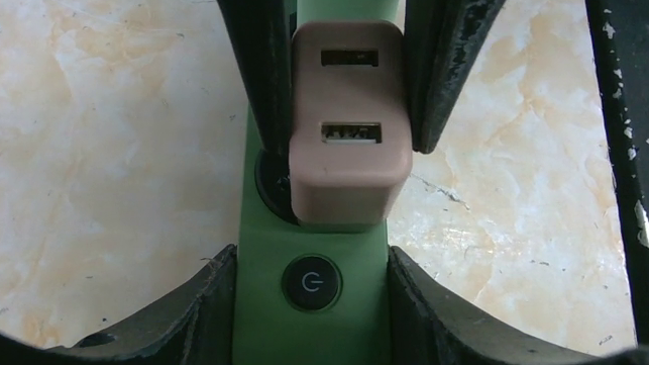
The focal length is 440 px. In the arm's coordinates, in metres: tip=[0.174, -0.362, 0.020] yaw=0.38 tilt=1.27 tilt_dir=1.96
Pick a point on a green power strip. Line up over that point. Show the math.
Green power strip: pixel (310, 338)
Going straight down, the gripper lands at: (312, 257)
Gap right in the picture: about 0.000 m
Gap up in the picture: about -0.028 m
Picture right, in the arm's axes = (cos(yaw), sin(yaw)) = (cos(0.38), sin(0.38)) = (0.929, 0.371)
Picture up, in the arm's axes = (-sin(yaw), cos(yaw)) = (-0.371, 0.929)
Move = gap right * picture right + gap up * picture up = 0.000 * (0.929, 0.371) + (-0.028) * (-0.371, 0.929) = (0.010, -0.026) m
New position = tip + move = (0.174, -0.362) + (0.010, -0.026) = (0.184, -0.388) m
Distance to move = sqrt(0.010^2 + (-0.026)^2) = 0.028 m
Lined up to begin with (within 0.02 m)? 0.028 >= 0.02, so no
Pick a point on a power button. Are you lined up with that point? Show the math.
Power button: pixel (310, 279)
Going straight down, the gripper lands at: (312, 257)
Gap right in the picture: about -0.001 m
Gap up in the picture: about -0.013 m
Picture right, in the arm's axes = (cos(yaw), sin(yaw)) = (cos(0.38), sin(0.38)) = (0.929, 0.371)
Picture up, in the arm's axes = (-sin(yaw), cos(yaw)) = (-0.371, 0.929)
Move = gap right * picture right + gap up * picture up = -0.001 * (0.929, 0.371) + (-0.013) * (-0.371, 0.929) = (0.004, -0.012) m
New position = tip + move = (0.174, -0.362) + (0.004, -0.012) = (0.178, -0.374) m
Distance to move = sqrt(0.004^2 + (-0.012)^2) = 0.013 m
Lined up (within 0.02 m)? 0.013 < 0.02, so yes
